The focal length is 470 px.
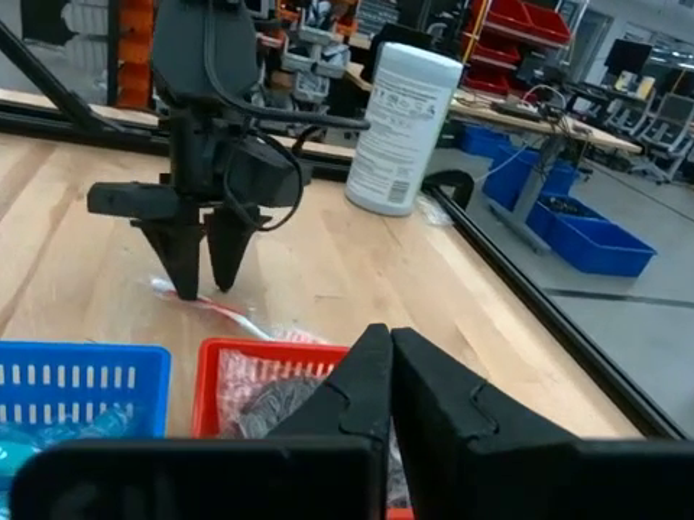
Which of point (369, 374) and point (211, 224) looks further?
point (211, 224)

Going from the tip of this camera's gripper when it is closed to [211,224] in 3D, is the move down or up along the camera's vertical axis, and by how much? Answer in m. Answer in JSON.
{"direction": "up", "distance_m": 0.048}

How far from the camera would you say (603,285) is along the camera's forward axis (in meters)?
2.79

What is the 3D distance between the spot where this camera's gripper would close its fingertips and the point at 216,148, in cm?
25.4

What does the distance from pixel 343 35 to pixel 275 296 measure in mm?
2014

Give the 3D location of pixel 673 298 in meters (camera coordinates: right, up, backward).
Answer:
(2.006, -0.235, -2.871)

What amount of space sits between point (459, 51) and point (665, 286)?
2.13 meters

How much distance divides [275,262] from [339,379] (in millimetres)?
413

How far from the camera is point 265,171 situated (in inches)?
13.56

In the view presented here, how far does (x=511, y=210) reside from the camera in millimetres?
3247

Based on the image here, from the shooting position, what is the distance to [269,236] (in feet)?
1.73

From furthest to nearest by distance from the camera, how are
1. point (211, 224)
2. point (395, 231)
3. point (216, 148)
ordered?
point (395, 231)
point (211, 224)
point (216, 148)

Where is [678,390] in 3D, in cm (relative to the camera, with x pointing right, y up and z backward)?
(145.4, -57.3, -204.0)

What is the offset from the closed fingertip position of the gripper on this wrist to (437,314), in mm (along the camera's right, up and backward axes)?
(82, -36, -365)

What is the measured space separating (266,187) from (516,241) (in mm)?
2926

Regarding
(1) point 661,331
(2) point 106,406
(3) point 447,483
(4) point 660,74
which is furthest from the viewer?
(4) point 660,74

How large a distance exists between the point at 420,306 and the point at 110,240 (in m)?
0.31

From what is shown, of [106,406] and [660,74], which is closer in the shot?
[106,406]

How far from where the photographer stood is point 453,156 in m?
3.61

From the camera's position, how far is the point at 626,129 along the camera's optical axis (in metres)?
4.88

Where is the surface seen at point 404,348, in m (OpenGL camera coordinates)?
(0.011, -0.017, -0.088)

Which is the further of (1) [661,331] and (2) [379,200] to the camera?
(1) [661,331]

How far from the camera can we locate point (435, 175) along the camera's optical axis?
30.13 inches

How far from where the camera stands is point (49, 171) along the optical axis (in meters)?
0.52

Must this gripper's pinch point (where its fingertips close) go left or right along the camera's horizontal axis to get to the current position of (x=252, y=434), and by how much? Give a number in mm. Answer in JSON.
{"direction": "left", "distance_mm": 60}

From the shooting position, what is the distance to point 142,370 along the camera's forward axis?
25.6 centimetres

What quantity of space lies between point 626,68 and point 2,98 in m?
5.49
